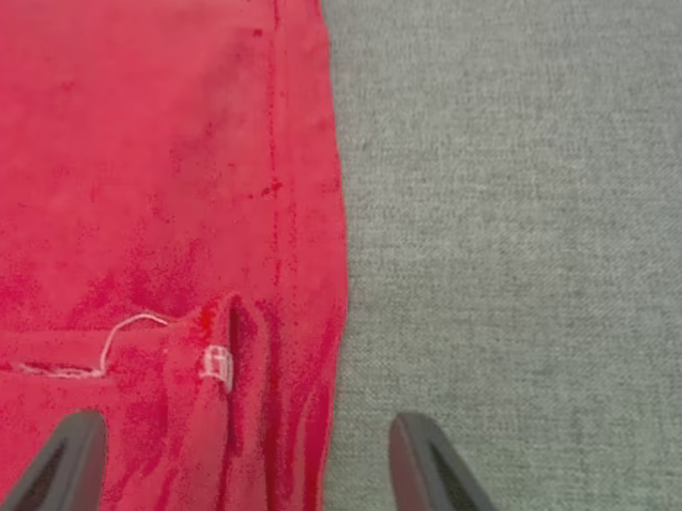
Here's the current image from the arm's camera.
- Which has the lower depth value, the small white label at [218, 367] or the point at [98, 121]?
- the small white label at [218, 367]
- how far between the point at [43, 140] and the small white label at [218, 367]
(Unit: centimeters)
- Just about 8.9 cm.
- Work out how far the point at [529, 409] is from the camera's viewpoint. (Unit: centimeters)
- 15.6 cm or so.
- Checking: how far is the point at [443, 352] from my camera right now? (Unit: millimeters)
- 163 mm or so.
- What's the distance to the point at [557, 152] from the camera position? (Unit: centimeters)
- Estimated at 19.6 cm.
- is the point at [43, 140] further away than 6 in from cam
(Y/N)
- Y
